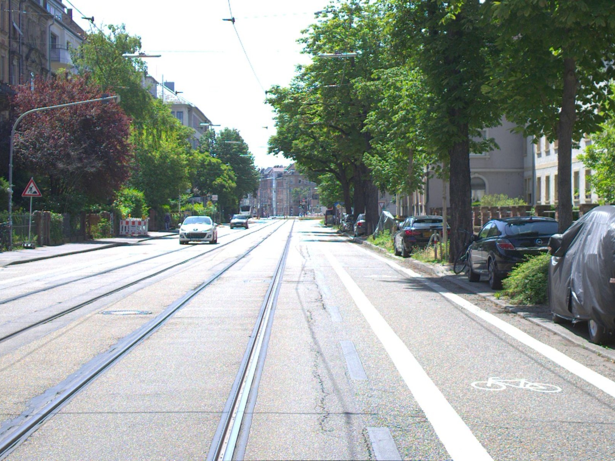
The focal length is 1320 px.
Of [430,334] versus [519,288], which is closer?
[430,334]

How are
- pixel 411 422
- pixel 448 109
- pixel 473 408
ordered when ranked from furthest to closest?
pixel 448 109 → pixel 473 408 → pixel 411 422

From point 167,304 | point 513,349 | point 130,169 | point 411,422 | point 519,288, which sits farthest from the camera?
point 130,169

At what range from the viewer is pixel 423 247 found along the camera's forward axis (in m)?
40.9

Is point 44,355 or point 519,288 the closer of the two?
point 44,355

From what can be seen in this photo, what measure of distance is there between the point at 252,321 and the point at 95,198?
1989 inches

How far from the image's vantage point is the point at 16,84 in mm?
74892

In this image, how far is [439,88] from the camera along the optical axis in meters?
33.9

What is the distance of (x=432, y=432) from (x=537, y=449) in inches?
34.9

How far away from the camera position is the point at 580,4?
20428 mm

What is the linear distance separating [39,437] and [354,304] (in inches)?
539

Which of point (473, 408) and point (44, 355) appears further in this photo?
point (44, 355)

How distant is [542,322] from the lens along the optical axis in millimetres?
19394

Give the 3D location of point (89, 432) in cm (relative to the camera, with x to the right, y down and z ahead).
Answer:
(-152, 140, 920)

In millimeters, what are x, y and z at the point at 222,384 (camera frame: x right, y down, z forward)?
(-758, 1361, 11747)

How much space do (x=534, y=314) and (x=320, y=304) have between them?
3622 millimetres

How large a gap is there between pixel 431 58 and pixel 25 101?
4064 cm

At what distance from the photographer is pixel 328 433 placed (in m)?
9.27

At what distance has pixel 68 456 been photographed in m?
8.30

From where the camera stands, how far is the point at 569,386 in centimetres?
1238

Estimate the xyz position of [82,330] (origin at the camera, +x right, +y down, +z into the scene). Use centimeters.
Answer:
(-291, 128, 1708)

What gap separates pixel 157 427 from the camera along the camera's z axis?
936 centimetres

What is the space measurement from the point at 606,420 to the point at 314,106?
66298 millimetres
